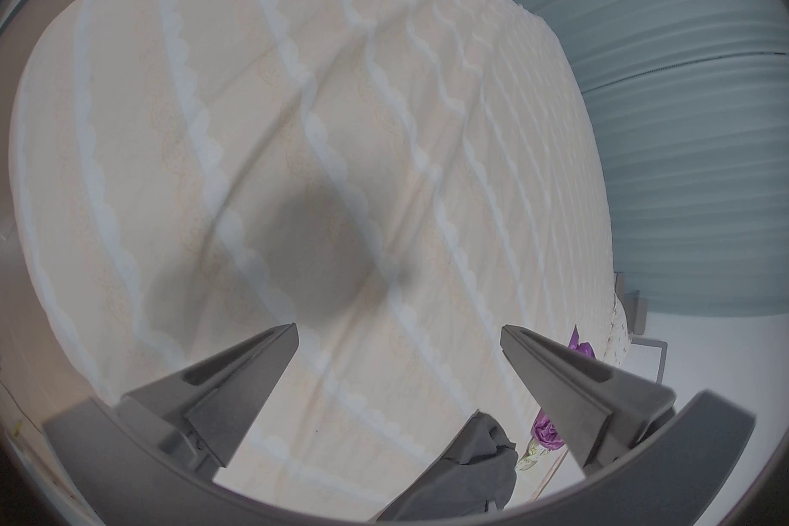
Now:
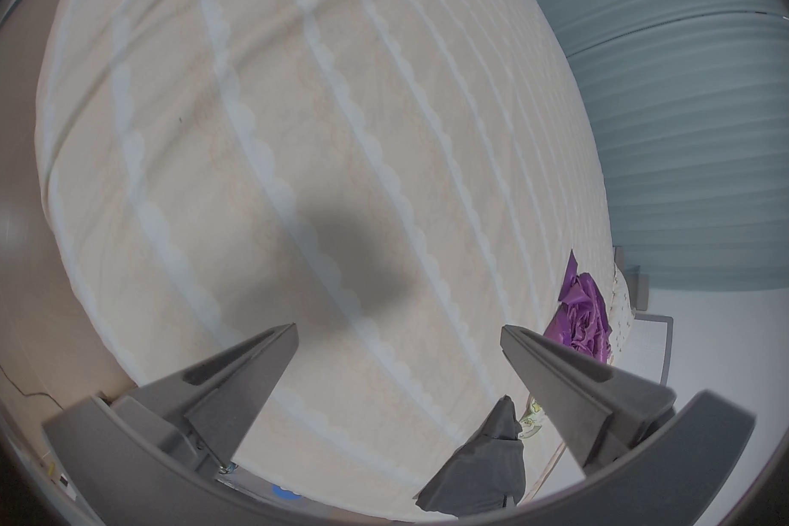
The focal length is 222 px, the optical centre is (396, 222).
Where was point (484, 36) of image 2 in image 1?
[531, 165]
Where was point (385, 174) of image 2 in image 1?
[452, 385]
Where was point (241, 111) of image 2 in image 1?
[357, 402]
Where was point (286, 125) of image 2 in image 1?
[390, 395]
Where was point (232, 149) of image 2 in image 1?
[357, 425]
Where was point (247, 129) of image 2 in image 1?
[364, 411]
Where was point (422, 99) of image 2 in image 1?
[481, 308]
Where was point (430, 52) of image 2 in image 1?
[491, 244]
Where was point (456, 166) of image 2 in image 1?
[498, 345]
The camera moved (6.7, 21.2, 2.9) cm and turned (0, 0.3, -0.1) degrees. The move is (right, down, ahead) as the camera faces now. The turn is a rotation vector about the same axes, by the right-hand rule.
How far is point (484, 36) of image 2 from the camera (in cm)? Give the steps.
In image 1: (531, 165)
Lens distortion: too large to triangulate
Depth ~ 27.7 cm
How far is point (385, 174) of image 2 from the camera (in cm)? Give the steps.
In image 1: (452, 385)
Lens distortion: too large to triangulate
Depth ~ 17.2 cm
